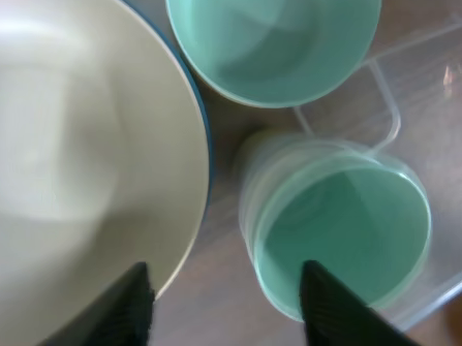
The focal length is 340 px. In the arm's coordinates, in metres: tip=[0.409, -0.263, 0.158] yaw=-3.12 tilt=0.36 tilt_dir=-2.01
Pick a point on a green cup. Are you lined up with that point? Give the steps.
Green cup: at (275, 30)
Spot straight below the gripper: (201, 202)
Gap right in the picture ≈ 0.053 m
Gap up in the picture ≈ 0.103 m
Picture right, in the arm's axes = (cos(yaw), sin(yaw)) = (cos(-3.12), sin(-3.12)) = (-1.000, -0.022)
Picture up, in the arm's axes = (-sin(yaw), cos(yaw)) = (0.022, -1.000)
Move = gap right × picture right + gap up × picture up = 0.053 × (-1.000, -0.022) + 0.103 × (0.022, -1.000) = (-0.051, -0.104) m
New position = tip + move = (0.409, -0.263) + (-0.051, -0.104) = (0.358, -0.367) m
Length of the move = √((-0.051)² + (-0.104)²) = 0.116 m
Lined up (within 0.02 m)? 0.116 ≥ 0.02, so no
